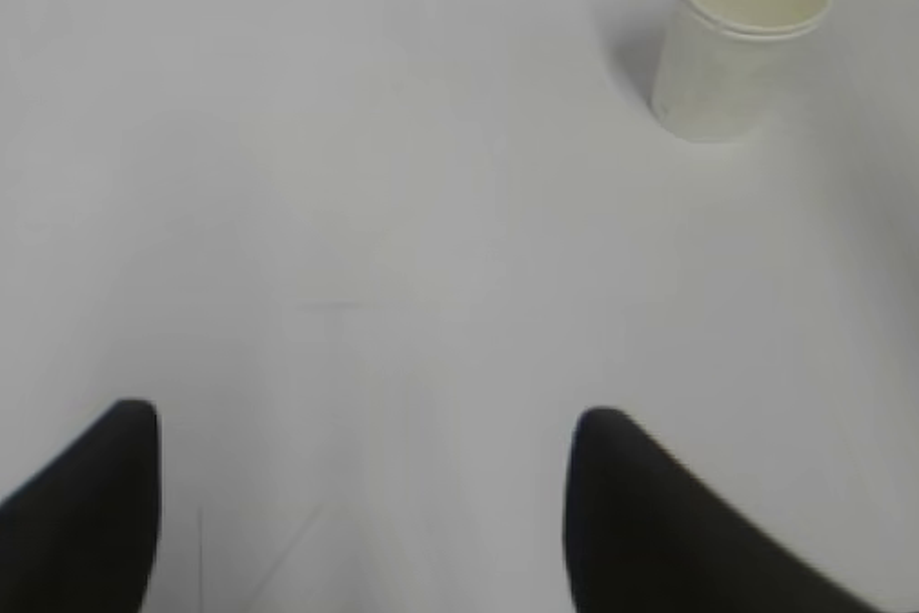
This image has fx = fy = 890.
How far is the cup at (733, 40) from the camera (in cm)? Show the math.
Physical span ≈ 5.6 cm
Endpoints: (675, 3), (780, 70)
Apparent span = sqrt((780 - 675)^2 + (70 - 3)^2) = 125 px
Distance from the camera = focal length * physical span / apparent span = 890 * 5.6 / 125 = 39.9 cm
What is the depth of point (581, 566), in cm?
11.3
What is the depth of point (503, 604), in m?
0.327
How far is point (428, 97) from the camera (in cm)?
49.7
